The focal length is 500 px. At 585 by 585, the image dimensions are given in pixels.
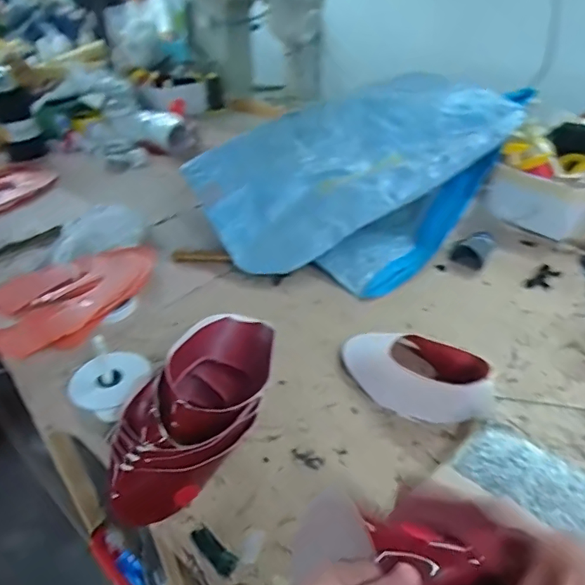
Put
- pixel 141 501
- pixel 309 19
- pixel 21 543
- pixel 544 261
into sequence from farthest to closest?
pixel 21 543 → pixel 309 19 → pixel 544 261 → pixel 141 501

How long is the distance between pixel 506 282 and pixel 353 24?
100.3 cm

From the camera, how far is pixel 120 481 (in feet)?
1.561

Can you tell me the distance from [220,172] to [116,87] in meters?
0.535

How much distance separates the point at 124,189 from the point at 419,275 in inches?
30.22

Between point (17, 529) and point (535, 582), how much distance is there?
1.342 metres

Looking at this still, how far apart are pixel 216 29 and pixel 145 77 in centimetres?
25.7

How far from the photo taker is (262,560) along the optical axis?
0.458 metres

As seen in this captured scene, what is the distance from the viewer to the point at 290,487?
0.514 m

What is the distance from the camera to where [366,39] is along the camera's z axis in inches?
58.15

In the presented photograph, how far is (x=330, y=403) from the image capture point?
605 millimetres

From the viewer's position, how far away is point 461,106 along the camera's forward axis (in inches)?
33.58

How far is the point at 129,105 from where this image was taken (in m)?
1.274

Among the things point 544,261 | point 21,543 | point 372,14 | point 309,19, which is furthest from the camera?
point 372,14

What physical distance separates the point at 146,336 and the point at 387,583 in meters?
0.547

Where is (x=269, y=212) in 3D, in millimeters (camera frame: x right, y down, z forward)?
(-38, -136, 857)

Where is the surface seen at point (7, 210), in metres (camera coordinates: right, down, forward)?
(-0.580, -0.166, 1.021)

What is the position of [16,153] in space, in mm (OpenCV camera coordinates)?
(-719, -363, 1310)

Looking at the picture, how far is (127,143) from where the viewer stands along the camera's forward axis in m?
1.281

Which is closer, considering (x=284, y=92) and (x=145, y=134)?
(x=145, y=134)

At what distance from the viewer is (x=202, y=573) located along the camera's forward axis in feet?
1.567

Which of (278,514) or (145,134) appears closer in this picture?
(278,514)
